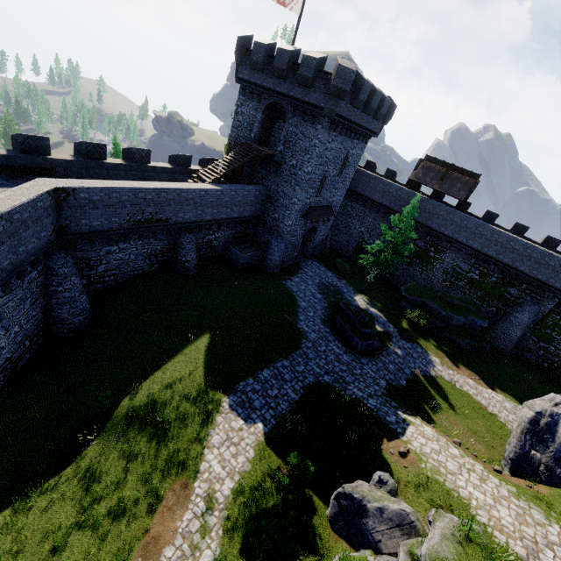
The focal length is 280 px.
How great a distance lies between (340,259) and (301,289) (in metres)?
11.7

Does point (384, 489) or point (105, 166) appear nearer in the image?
point (384, 489)

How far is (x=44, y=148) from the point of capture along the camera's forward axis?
51.7 ft

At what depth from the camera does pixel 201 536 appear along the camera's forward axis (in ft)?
32.2

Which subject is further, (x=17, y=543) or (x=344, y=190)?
(x=344, y=190)

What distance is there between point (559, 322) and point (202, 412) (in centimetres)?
3354

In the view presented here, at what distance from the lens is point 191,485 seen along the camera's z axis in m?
11.2

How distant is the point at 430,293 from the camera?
29578 millimetres

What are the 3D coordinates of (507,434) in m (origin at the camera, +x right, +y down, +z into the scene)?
(15.29, 10.34, 18.86)

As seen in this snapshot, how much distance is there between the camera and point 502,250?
27.9m

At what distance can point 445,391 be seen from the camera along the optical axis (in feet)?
68.3

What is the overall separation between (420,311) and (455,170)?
16.0 meters

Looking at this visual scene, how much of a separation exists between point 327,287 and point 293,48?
20.0 meters

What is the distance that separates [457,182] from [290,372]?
2726 cm

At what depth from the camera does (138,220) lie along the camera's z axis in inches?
697

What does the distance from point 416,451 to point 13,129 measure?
10449 cm

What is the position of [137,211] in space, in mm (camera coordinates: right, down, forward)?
(-8862, -4255, 17344)

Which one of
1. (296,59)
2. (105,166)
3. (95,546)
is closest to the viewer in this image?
(95,546)

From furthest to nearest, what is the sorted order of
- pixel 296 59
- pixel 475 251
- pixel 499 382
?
pixel 475 251 → pixel 499 382 → pixel 296 59

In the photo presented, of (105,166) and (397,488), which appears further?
(105,166)

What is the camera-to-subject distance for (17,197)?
1164 centimetres

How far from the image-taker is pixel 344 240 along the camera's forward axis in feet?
125

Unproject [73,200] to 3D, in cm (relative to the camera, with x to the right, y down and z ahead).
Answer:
(-1061, -410, 1435)
